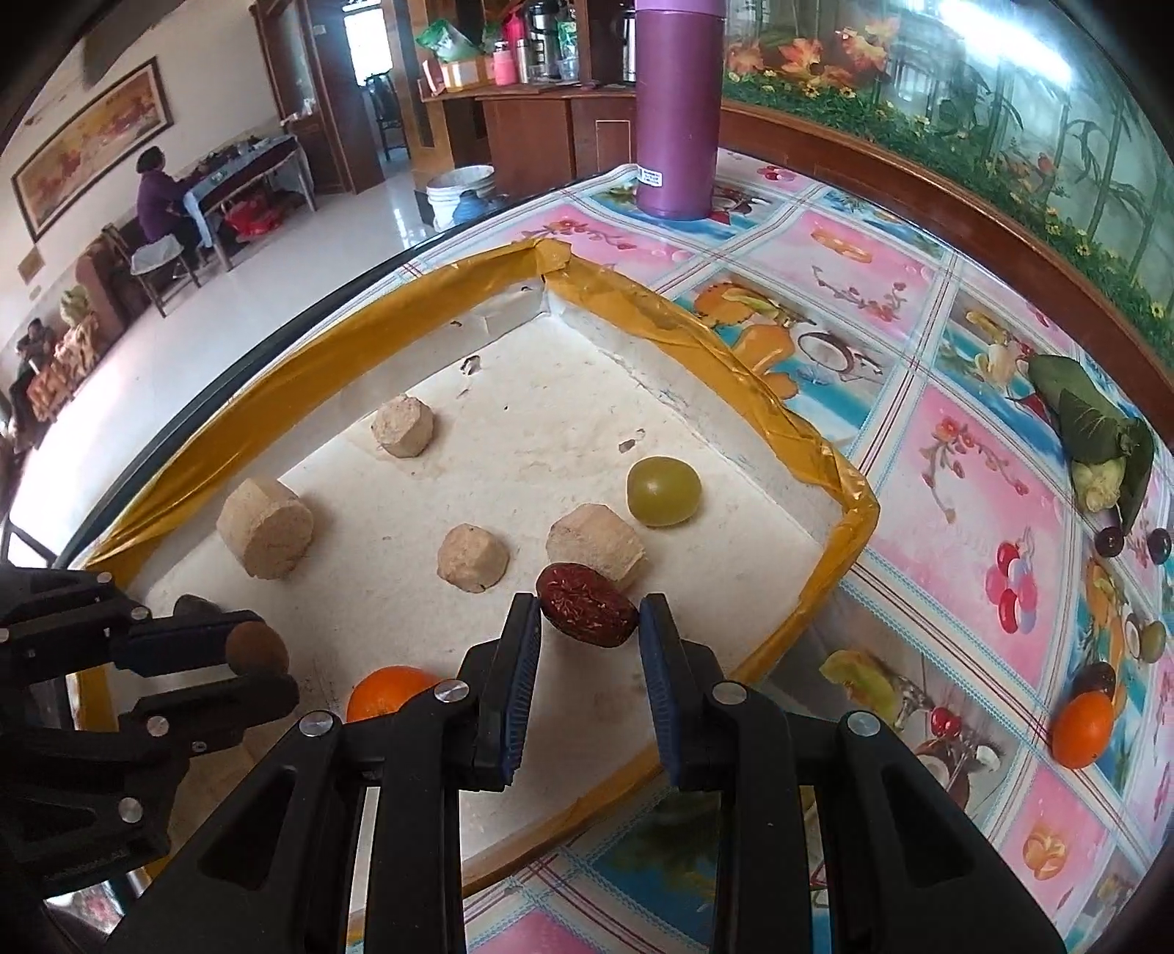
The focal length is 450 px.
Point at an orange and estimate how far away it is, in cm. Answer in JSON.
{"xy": [389, 687], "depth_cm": 10.7}
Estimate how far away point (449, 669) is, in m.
0.14
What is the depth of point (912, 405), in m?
0.19
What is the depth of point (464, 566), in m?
0.14
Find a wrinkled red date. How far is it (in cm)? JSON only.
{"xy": [580, 601], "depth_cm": 11.8}
